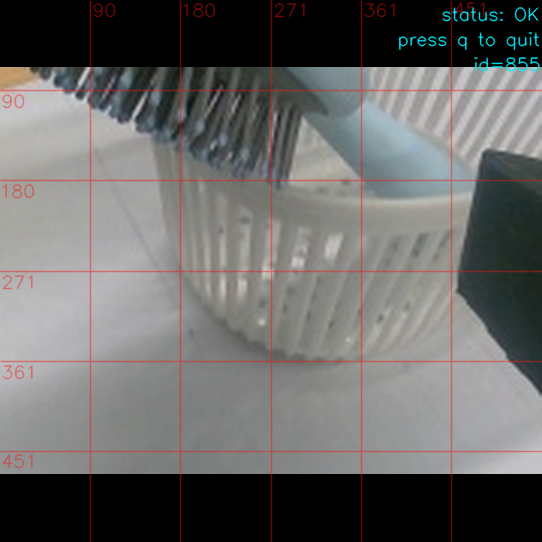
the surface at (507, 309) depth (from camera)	99 mm
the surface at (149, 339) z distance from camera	228 mm
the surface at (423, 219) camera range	155 mm
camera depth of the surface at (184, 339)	230 mm
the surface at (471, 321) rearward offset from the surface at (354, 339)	32 mm
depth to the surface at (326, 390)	226 mm
